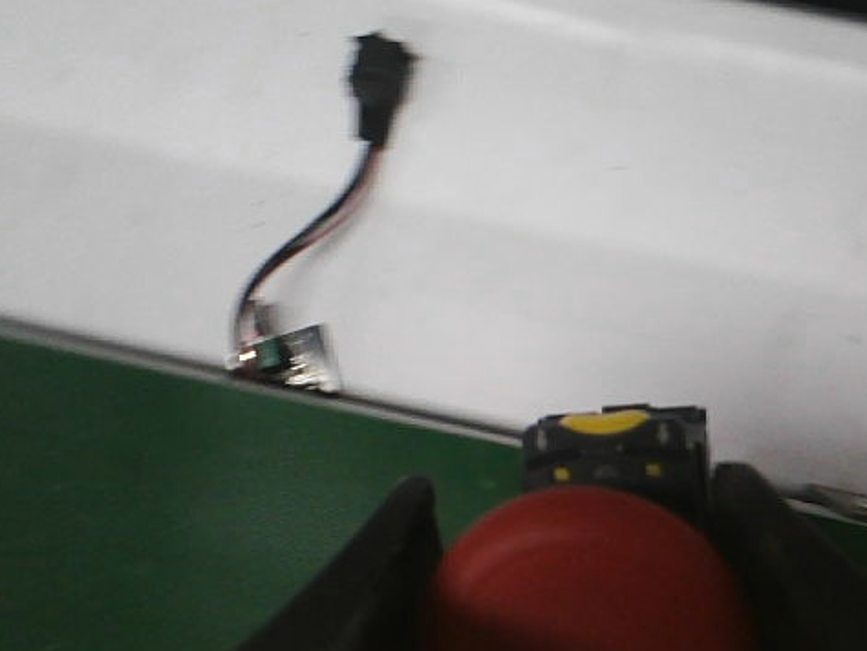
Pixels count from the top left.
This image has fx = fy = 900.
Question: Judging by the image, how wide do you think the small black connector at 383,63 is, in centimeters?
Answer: 2.0 cm.

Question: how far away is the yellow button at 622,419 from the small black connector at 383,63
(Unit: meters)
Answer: 0.260 m.

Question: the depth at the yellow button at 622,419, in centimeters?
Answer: 10.5 cm.

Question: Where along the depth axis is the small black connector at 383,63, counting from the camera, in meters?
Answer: 0.332 m.

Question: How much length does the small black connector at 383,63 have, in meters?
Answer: 0.038 m.

